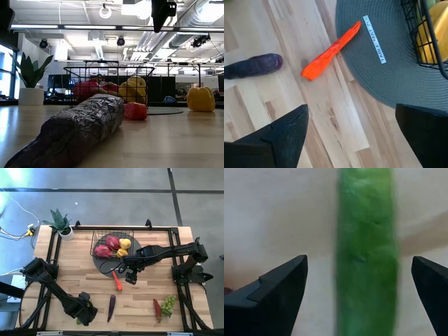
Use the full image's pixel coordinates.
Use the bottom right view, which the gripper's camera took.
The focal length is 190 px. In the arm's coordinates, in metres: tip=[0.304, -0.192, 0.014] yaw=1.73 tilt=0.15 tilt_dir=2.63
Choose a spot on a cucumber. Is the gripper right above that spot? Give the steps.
Cucumber: at (367, 236)
Going straight down, the gripper lands at: (362, 262)
Error right in the picture ≈ 0.003 m
Error up in the picture ≈ 0.016 m
Picture right, in the arm's axes = (cos(yaw), sin(yaw)) = (cos(1.73), sin(1.73)) = (-0.159, 0.987)
Picture up, in the arm's axes = (-sin(yaw), cos(yaw)) = (-0.987, -0.159)
Move = error right · picture right + error up · picture up = 0.003 · (-0.159, 0.987) + 0.016 · (-0.987, -0.159) = (-0.016, 0.000) m
Target = tip + move = (0.304, -0.192) + (-0.016, 0.000) = (0.288, -0.192) m
Length of the move = √((-0.016)² + 0.000²) = 0.016 m
Lined up (within 0.02 m)? 0.016 < 0.02, so yes
